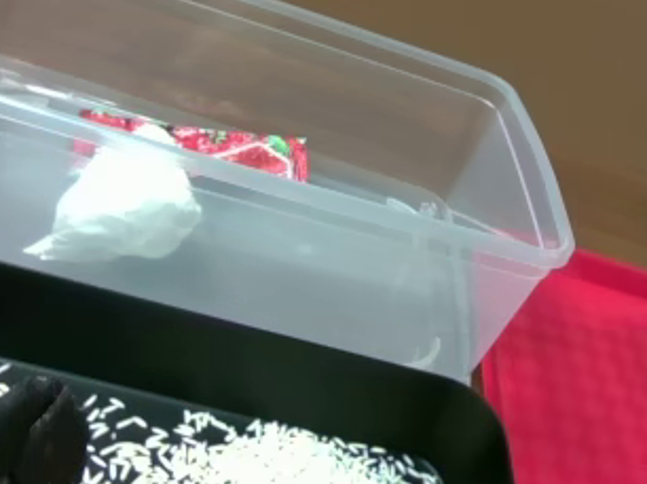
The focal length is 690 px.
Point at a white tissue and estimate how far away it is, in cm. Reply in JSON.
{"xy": [127, 212], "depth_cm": 25.7}
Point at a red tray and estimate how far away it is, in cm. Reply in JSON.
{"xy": [616, 383], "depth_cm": 38.5}
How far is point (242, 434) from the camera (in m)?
0.273
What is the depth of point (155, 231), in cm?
26.0
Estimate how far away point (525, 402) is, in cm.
34.8
